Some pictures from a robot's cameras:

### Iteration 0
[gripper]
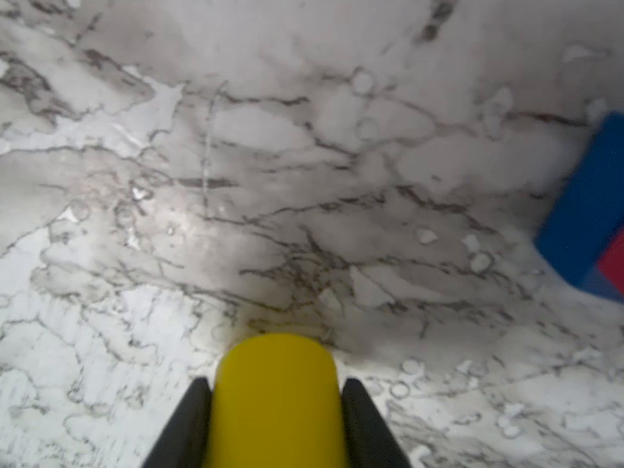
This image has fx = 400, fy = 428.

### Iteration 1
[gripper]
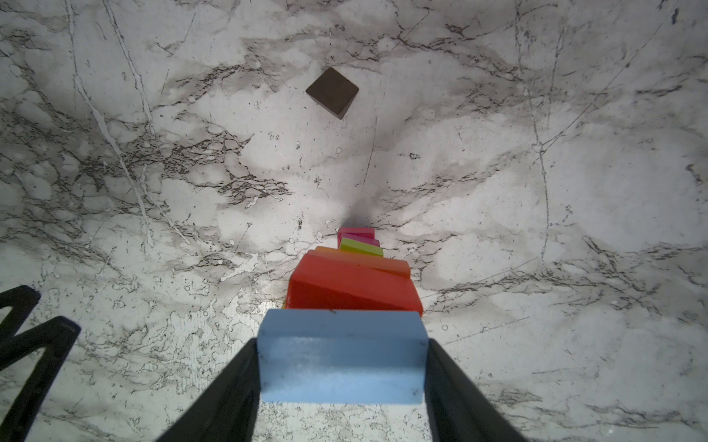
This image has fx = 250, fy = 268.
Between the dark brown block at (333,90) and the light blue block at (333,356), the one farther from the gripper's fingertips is the dark brown block.
